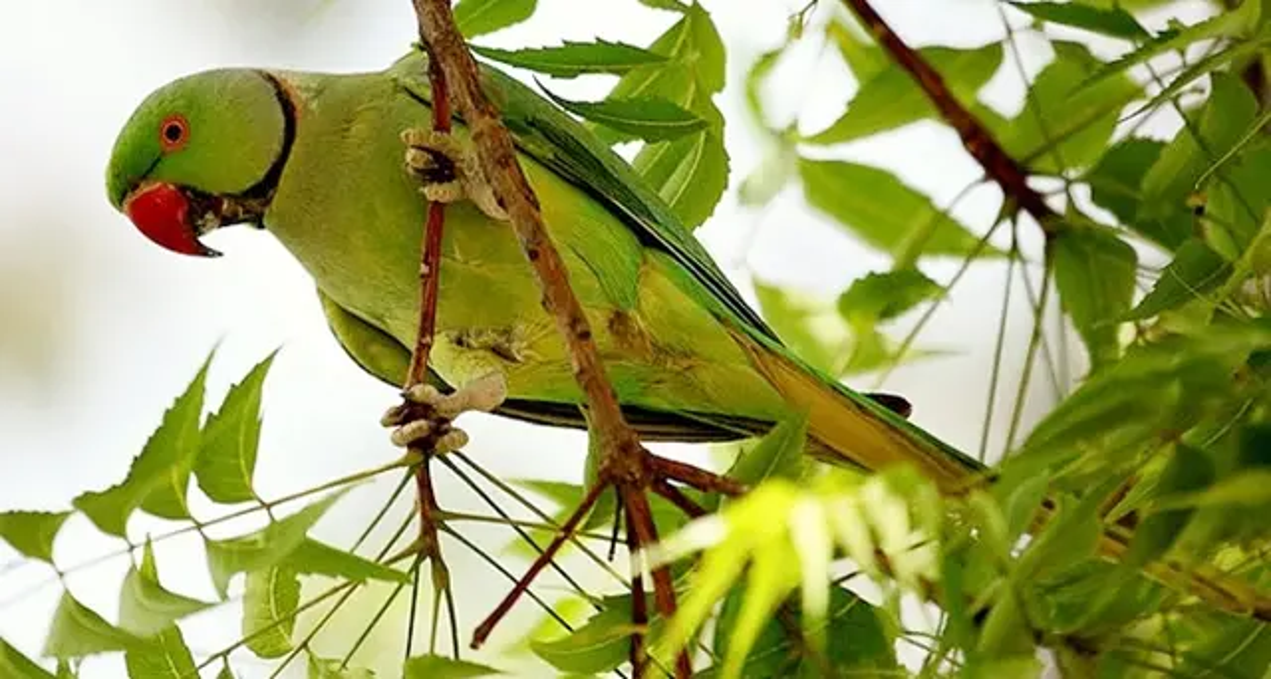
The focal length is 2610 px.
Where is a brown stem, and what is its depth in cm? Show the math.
Location: (537, 566)
Edges: (473, 648), (602, 485)
Apparent span = √((602 - 473)² + (648 - 485)²) = 208 px
Physical span ≈ 4.2 cm
Distance = focal length · physical span / apparent span = 2610 · 4.2 / 208 = 52.7 cm
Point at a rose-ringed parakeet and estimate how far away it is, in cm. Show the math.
Location: (489, 280)
Edges: (143, 108), (978, 465)
Apparent span = √((978 - 143)² + (465 - 108)²) = 908 px
Physical span ≈ 23.9 cm
Distance = focal length · physical span / apparent span = 2610 · 23.9 / 908 = 68.7 cm
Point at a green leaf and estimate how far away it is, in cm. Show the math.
Location: (908, 96)
Edges: (807, 139), (1001, 52)
Apparent span = √((1001 - 807)² + (139 - 52)²) = 213 px
Physical span ≈ 5.5 cm
Distance = focal length · physical span / apparent span = 2610 · 5.5 / 213 = 67.4 cm
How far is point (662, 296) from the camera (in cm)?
69.3
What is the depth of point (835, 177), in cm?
70.3
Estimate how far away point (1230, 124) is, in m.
0.562
